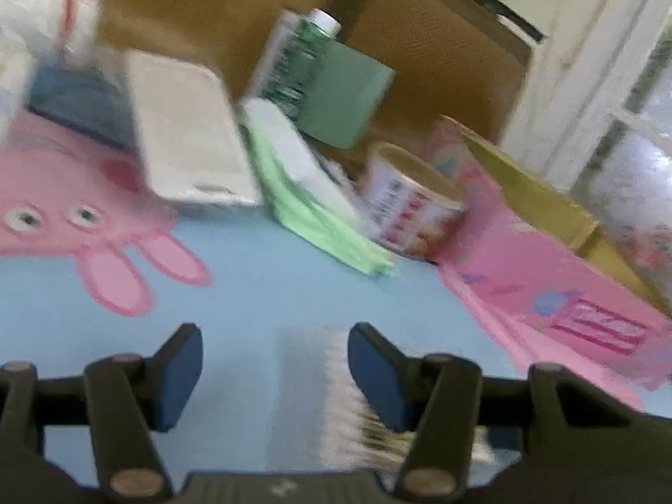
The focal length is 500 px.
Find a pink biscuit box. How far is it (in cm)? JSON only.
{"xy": [515, 267], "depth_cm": 34.5}
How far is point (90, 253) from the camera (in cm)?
20.3
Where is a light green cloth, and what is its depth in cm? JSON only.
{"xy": [294, 208], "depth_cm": 30.3}
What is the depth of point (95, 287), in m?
0.188
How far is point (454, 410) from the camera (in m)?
0.077
